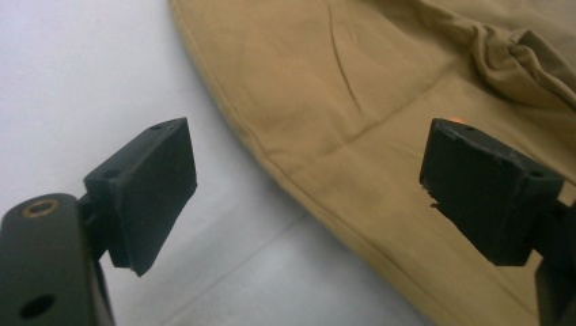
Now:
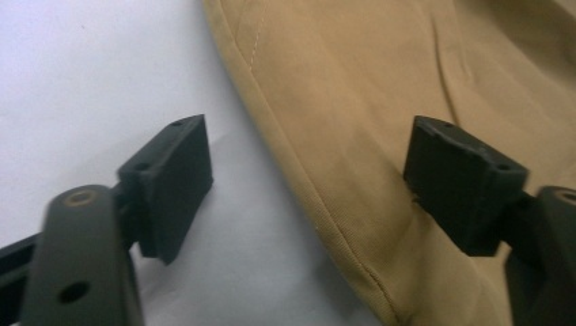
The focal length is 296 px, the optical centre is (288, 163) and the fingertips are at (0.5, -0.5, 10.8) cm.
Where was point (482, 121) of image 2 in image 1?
[360, 64]
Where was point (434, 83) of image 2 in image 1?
[327, 44]
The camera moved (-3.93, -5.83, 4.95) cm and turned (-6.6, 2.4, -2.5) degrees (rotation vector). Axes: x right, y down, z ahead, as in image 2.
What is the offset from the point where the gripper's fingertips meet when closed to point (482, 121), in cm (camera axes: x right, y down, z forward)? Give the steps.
Match in image 1: (360, 64)
Lens distortion: small
Without the rotation = (360, 64) rotated by (6.6, -2.4, 2.5) degrees = (355, 29)
Parallax in x = 355 - 482 = -127 px
Pixels from centre = 355 - 288 = 67 px
Depth = (focal length · move right - pixels from centre · move ahead) / parallax = (296 · (-3.93) - 67 · 4.95) / (-127) = (-1163.28 - 331.65) / (-127) = -1494.93 / (-127) = 11.8 cm
Right of the camera = (x - centre x) · depth / focal length = (482 - 288) · 11.8 / 296 = 7.7 cm
Down from the camera = (y - centre y) · depth / focal length = (121 - 163) · 11.8 / 296 = -1.7 cm
From the fingertips = (right, down, depth) - fingertips = (7.7, -1.7, 11.8) - (0.5, -0.5, 10.8) = (7.2, -1.2, 1.0) cm
Between the fingers? no
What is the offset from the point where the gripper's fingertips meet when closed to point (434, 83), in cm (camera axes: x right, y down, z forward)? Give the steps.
Match in image 1: (327, 44)
Lens distortion: small
Without the rotation = (327, 44) rotated by (6.6, -2.4, 2.5) degrees = (322, 5)
Parallax in x = 322 - 434 = -112 px
Pixels from centre = 322 - 288 = 34 px
Depth = (focal length · move right - pixels from centre · move ahead) / parallax = (296 · (-3.93) - 34 · 4.95) / (-112) = (-1163.28 - 168.3) / (-112) = -1331.58 / (-112) = 11.9 cm
Right of the camera = (x - centre x) · depth / focal length = (434 - 288) · 11.9 / 296 = 5.9 cm
Down from the camera = (y - centre y) · depth / focal length = (83 - 163) · 11.9 / 296 = -3.2 cm
From the fingertips = (right, down, depth) - fingertips = (5.9, -3.2, 11.9) - (0.5, -0.5, 10.8) = (5.4, -2.7, 1.1) cm
Between the fingers? no
